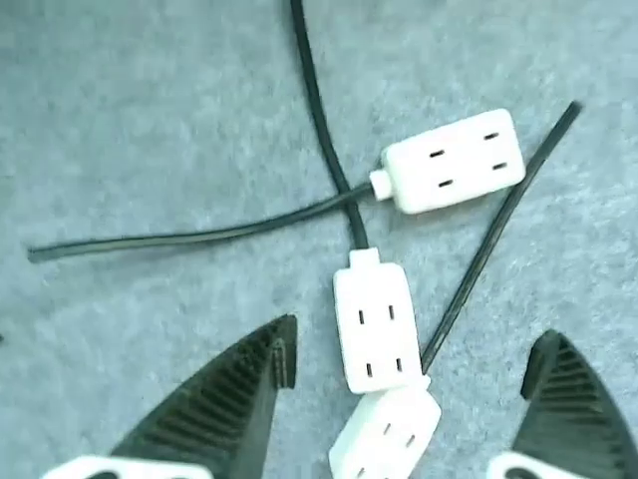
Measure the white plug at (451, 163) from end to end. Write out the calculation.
Physical span ≈ 6.2 cm
Edges: (374, 189), (518, 142)
Span in pixels = √((518 - 374)² + (189 - 142)²) = 151 px
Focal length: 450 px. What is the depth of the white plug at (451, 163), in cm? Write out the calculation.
Depth = focal length · physical span / span in pixels = 450 · 6.2 / 151 = 18.5 cm
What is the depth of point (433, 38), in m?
0.202
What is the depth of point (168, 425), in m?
0.086
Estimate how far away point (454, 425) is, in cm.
22.1
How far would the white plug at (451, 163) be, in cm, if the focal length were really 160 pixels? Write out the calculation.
Depth = focal length · physical span / span in pixels = 160 · 6.2 / 151 = 6.6 cm
